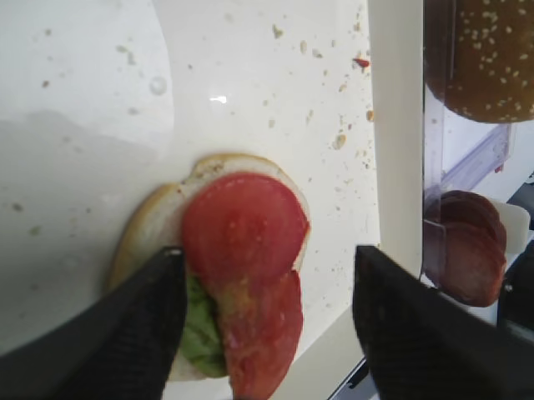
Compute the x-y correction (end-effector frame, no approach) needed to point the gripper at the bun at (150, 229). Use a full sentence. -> Depth aside, aligning with the bun at (150, 229) needs a move of 0.04 metres left and 0.01 metres up.
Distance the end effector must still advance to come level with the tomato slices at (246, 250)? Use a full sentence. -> Depth-wise, along the approach, the tomato slices at (246, 250) lie in front of the fingers by 0.02 metres.
